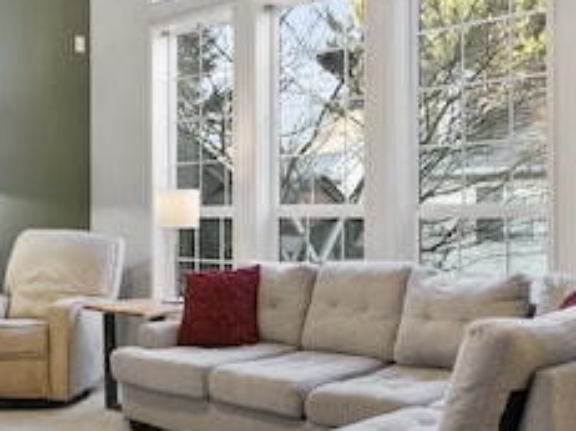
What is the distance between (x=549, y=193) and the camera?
395 centimetres

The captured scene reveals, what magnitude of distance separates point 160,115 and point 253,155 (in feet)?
3.65

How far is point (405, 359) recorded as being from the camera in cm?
394

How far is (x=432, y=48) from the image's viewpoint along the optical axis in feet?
15.1

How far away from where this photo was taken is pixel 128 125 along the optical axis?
642 cm

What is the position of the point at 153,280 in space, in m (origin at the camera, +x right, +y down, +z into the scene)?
(-0.97, 0.47, 6.17)

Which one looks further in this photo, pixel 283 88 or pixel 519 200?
pixel 283 88

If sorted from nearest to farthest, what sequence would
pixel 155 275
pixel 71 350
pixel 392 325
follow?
pixel 392 325 < pixel 71 350 < pixel 155 275

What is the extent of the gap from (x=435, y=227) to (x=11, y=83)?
11.4 ft

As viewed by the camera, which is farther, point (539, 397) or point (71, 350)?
point (71, 350)

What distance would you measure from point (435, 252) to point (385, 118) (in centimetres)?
78

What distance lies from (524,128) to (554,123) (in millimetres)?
281

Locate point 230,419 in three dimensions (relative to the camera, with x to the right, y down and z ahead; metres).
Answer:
(-0.27, 0.95, 3.98)

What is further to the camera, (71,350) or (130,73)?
(130,73)

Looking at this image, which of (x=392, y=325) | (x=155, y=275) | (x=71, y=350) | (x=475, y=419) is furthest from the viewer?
(x=155, y=275)

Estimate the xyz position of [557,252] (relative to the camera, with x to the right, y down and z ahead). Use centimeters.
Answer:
(125, 17, 393)

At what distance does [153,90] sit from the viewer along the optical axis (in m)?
6.22

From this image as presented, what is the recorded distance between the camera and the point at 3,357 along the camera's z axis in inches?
201

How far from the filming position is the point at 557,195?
3921 mm

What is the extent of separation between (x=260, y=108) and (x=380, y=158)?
114cm

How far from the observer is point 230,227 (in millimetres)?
5824

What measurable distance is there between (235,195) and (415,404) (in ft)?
8.58

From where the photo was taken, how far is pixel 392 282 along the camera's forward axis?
417 cm
